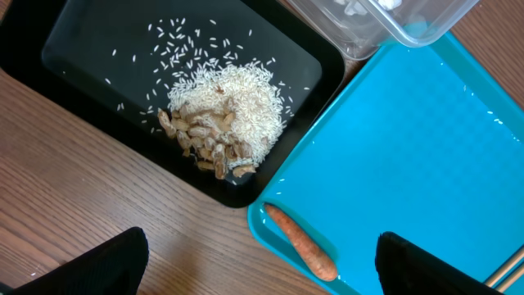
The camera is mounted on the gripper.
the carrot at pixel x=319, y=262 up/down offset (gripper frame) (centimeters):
down: 18.1
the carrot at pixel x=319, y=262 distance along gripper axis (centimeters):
14.6
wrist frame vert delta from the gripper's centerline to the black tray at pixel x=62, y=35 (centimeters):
up: 5.7
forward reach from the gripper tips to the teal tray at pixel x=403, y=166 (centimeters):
20.2
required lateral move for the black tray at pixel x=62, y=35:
left
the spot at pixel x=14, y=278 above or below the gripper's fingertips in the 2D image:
below
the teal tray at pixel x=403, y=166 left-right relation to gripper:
right
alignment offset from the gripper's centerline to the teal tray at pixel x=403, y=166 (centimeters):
right: 16.7, then down: 8.6
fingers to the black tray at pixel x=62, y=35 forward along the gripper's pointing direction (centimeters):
21.1
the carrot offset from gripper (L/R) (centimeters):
right: 6.6
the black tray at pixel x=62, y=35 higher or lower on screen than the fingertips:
higher
